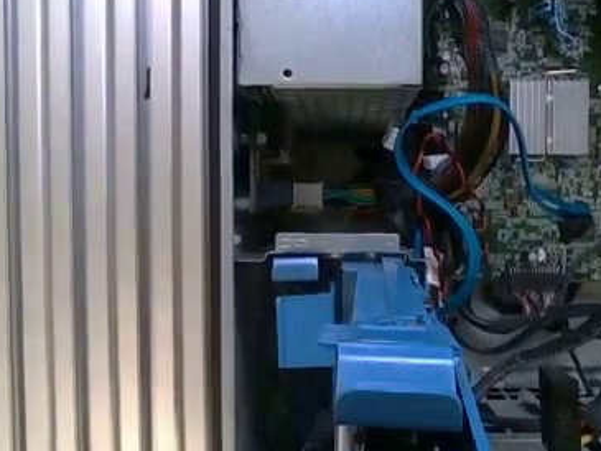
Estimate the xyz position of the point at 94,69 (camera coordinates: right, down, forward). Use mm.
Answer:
(-120, -91, 388)

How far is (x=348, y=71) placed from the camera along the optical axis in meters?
0.219

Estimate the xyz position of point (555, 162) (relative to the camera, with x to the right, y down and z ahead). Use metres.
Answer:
(0.142, -0.035, 0.358)

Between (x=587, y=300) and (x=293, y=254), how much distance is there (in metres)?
0.219

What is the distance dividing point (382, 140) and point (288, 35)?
134 millimetres

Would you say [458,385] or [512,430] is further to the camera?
[512,430]

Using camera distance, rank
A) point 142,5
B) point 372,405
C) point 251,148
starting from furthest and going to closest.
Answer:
point 142,5
point 251,148
point 372,405

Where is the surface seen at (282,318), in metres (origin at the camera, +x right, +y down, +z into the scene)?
(-0.006, 0.033, 0.231)

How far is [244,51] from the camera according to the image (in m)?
0.220

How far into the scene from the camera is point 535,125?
35.2cm

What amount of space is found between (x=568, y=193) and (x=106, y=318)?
276 mm

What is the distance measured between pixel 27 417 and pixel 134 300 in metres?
0.095

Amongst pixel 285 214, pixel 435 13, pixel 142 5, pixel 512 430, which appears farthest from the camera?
pixel 142 5

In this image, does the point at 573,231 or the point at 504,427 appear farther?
the point at 573,231

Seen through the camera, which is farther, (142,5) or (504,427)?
(142,5)

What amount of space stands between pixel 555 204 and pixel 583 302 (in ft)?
0.201

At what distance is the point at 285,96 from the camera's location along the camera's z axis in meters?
0.238

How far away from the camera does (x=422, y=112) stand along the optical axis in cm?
26.1

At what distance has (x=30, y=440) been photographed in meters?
0.390

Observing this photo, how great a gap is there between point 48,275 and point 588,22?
1.118ft

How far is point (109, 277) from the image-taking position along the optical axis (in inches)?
15.32

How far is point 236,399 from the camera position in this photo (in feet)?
0.751

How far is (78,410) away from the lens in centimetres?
39.0
